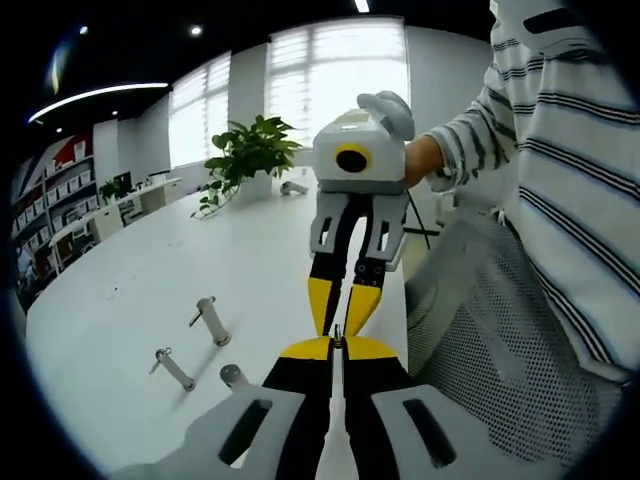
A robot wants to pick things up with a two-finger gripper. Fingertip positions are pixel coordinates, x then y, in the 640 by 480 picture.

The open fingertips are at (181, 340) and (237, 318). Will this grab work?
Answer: Yes

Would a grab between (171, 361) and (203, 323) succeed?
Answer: No

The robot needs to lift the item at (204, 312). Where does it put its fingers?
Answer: [[190, 351], [228, 302]]

